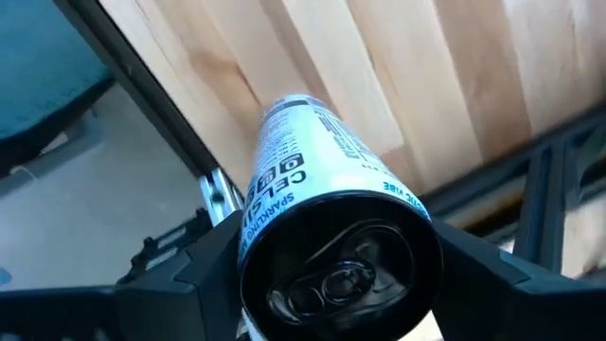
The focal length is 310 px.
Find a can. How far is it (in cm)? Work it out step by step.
Location: (339, 251)
Endpoints: (243, 217), (429, 217)
Apparent size = 429 - 243 = 186 px
True size ≈ 4.8 cm
Depth = focal length × true size / apparent size = 310 × 4.8 / 186 = 8.0 cm
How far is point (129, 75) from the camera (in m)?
0.195
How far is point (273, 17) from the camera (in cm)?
19.2
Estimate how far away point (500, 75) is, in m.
0.224
